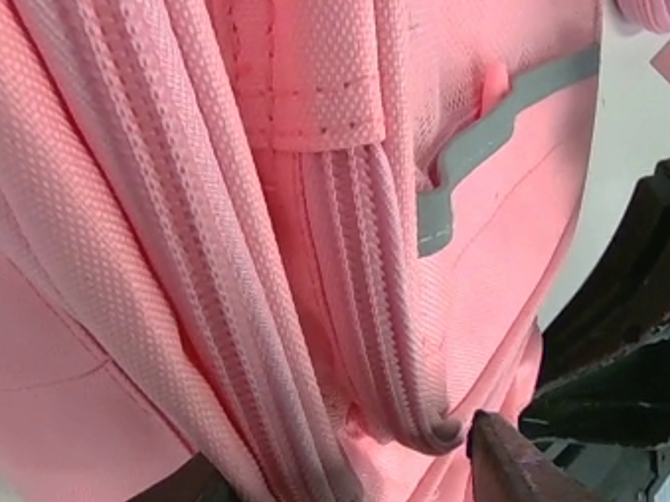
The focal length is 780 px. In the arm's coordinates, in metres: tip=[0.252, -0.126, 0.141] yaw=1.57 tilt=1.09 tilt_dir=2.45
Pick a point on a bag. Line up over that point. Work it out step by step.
Bag: pixel (182, 155)
Spot straight below the gripper: (367, 431)
Error right in the picture ~ -0.056 m
Error up in the picture ~ 0.046 m
Picture right, in the arm's axes = (cos(yaw), sin(yaw)) = (cos(1.57), sin(1.57)) = (0.001, 1.000)
Picture up, in the arm's axes = (-sin(yaw), cos(yaw)) = (-1.000, 0.001)
Move = error right * picture right + error up * picture up = -0.056 * (0.001, 1.000) + 0.046 * (-1.000, 0.001) = (-0.046, -0.056) m
Target = tip + move = (0.252, -0.126) + (-0.046, -0.056) = (0.206, -0.182) m
Length of the move = sqrt((-0.046)**2 + (-0.056)**2) = 0.072 m
Lined up before the move (within 0.02 m)? 0.072 >= 0.02, so no
